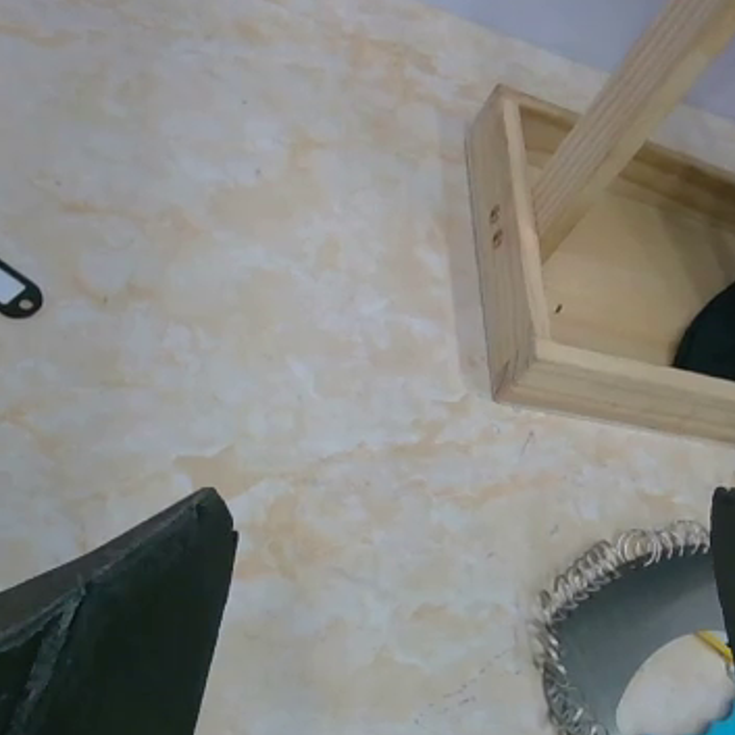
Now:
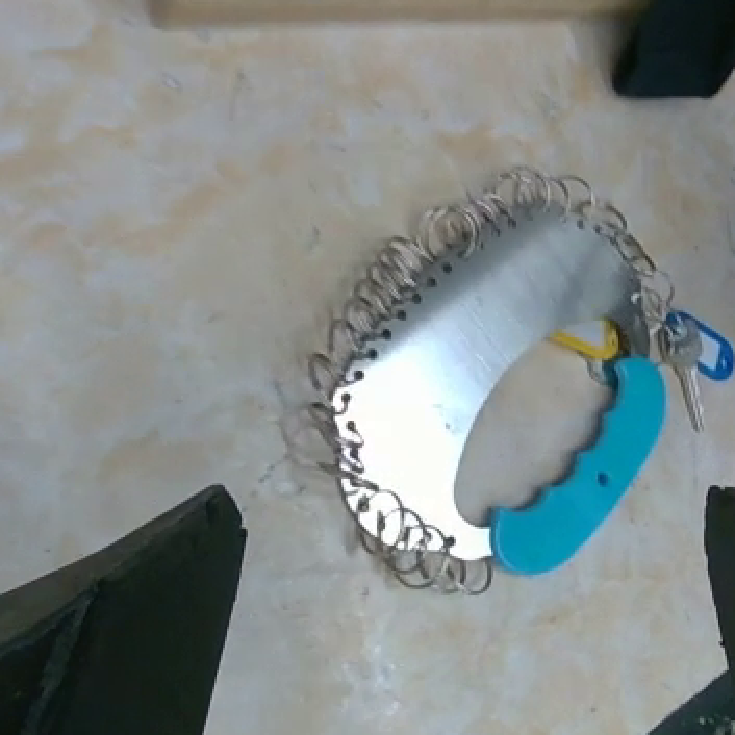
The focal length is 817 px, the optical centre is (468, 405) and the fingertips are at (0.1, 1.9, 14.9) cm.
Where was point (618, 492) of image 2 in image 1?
out of view
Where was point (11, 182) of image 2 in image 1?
[407, 456]
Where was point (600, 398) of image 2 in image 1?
[733, 692]
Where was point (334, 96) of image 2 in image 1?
[581, 456]
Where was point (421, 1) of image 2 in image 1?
[641, 414]
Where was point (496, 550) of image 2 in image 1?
out of view
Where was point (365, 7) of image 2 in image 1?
[608, 411]
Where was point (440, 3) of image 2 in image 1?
[653, 417]
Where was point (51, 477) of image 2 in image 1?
[386, 609]
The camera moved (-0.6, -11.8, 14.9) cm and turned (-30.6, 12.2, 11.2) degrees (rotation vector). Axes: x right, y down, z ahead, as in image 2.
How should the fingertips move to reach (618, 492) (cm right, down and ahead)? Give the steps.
Same point in image 1: out of view, so can't triangulate
Depth ≈ 33.7 cm
Right of the camera = (x − centre x) × depth / focal length = (618 − 468) × 33.7 / 817 = 6.2 cm
Down from the camera = (y − centre y) × depth / focal length = (492 − 405) × 33.7 / 817 = 3.6 cm
Offset = (right, down, depth) − fingertips = (6.2, 3.6, 33.7) − (0.1, 1.9, 14.9) = (6.1, 1.7, 18.8) cm
Is that point where the fingertips would close? no
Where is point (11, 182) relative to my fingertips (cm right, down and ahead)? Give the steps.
Same point in image 1: (407, 456)
Lens distortion: small
Corrected for the turn = (407, 456) rotated by (30.6, -12.2, -11.2) degrees = (170, 15)
Parallax in y = 15 − 182 = -167 px
Pixels from centre = 15 − 405 = -390 px
Depth = (focal length × move down − pixels from centre × move ahead) / parallax = (817 × (-11.8) − (-390) × 14.9) / (-167) = (-9640.6 − (-5811)) / (-167) = -3829.6 / (-167) = 22.9 cm
Right of the camera ≈ -13.0 cm
Down from the camera ≈ -6.3 cm
Offset = (right, down, depth) − fingertips = (-13.0, -6.3, 22.9) − (0.1, 1.9, 14.9) = (-13.1, -8.2, 8.0) cm
Is that point where the fingertips would close? no
